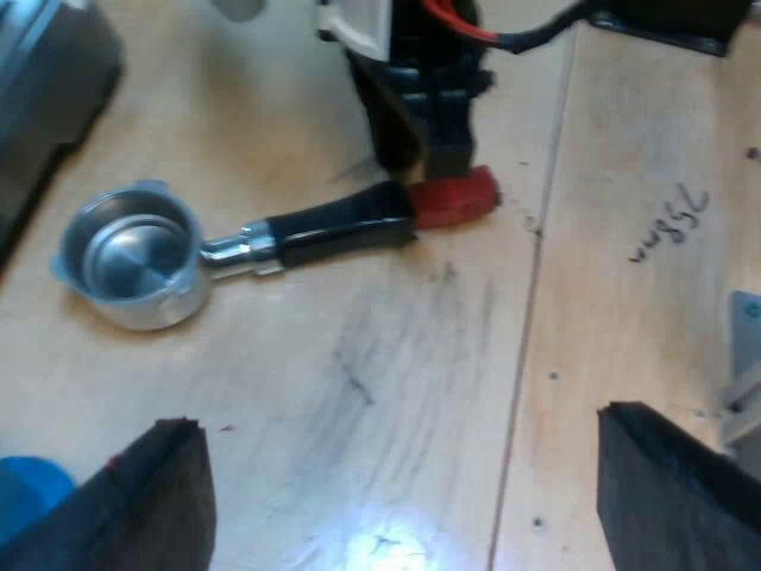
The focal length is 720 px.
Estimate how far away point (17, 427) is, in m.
0.311
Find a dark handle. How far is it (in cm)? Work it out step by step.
Position in the image: (376, 217)
Edge pixels: (276, 245), (412, 208)
Size in pixels = √((412 − 276)² + (245 − 208)²) = 141 px
True size ≈ 6.8 cm
Distance = focal length × true size ÷ size in pixels = 720 × 6.8 ÷ 141 = 34.7 cm
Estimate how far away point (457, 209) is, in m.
0.362
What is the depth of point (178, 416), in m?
0.319
